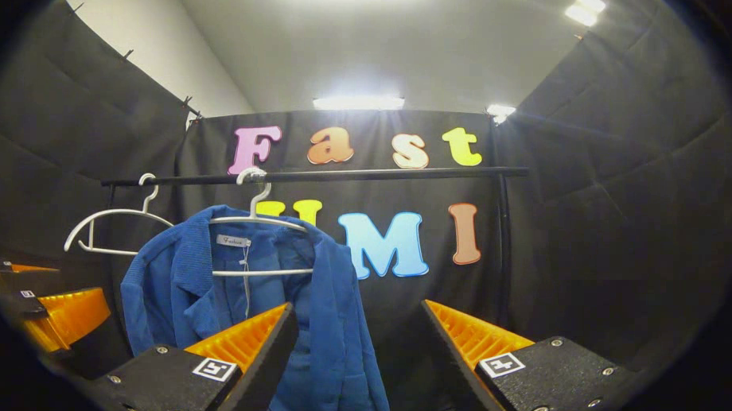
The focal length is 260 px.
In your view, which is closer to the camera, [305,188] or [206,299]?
[206,299]

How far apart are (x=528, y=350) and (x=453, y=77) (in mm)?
2995

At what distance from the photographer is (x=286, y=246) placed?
1.422 feet

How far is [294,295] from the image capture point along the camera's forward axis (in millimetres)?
438

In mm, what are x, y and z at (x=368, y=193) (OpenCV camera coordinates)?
(13, -59, 1135)

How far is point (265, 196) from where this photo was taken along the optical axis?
403mm

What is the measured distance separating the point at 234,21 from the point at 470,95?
109.00 inches

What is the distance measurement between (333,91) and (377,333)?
2760 mm

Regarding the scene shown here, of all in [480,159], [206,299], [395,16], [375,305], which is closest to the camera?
[206,299]

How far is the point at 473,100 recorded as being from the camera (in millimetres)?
2753

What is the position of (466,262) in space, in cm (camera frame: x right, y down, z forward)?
(42.8, 28.1, 101.0)

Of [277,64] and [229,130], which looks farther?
[277,64]

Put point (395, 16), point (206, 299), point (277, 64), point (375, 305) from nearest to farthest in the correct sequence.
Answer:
1. point (206, 299)
2. point (375, 305)
3. point (395, 16)
4. point (277, 64)

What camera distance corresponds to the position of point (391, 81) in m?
2.518

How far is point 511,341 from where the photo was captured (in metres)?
0.087

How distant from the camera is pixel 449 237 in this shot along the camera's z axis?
3.466 feet

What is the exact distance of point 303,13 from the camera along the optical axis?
154.9 centimetres

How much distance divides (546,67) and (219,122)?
3253 mm

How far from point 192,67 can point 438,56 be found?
8.021 ft

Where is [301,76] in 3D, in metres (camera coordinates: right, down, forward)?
(-0.689, -1.582, 2.397)

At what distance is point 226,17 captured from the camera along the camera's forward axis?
1.413m

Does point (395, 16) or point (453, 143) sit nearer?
point (453, 143)

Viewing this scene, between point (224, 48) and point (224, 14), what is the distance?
19.48 inches
